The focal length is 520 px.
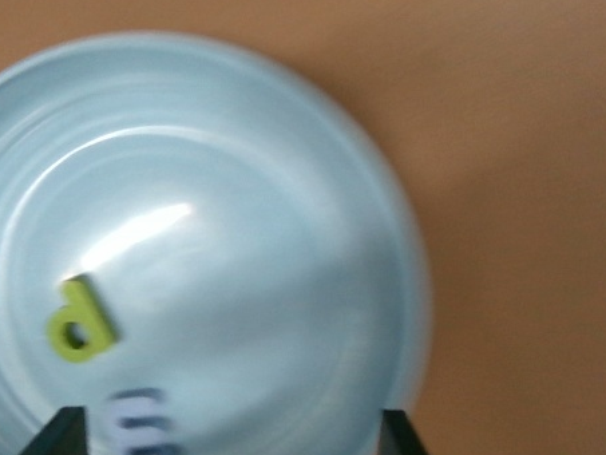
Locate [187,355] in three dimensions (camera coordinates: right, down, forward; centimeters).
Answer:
(-4.8, 5.3, 21.1)

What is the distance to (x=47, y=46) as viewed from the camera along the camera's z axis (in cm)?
19.9

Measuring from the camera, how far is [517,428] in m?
0.223

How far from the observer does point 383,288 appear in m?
0.196

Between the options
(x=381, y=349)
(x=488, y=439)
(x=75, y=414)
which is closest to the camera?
(x=75, y=414)

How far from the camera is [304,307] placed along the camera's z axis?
0.208m

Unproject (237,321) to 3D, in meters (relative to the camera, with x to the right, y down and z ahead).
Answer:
(-0.027, 0.039, 0.210)

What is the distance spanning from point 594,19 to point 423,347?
14.0 cm

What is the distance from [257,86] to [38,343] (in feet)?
0.455

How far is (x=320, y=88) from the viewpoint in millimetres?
203

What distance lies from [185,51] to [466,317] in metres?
0.149

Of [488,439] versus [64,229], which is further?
[488,439]

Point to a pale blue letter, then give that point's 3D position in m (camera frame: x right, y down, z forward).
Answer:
[141,428], at (-0.069, 0.085, 0.212)

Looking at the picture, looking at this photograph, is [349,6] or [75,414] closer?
[75,414]

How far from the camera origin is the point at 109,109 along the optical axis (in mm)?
194

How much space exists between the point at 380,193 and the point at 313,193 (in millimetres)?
28

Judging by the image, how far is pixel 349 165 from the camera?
186 mm

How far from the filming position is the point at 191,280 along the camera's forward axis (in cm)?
20.7
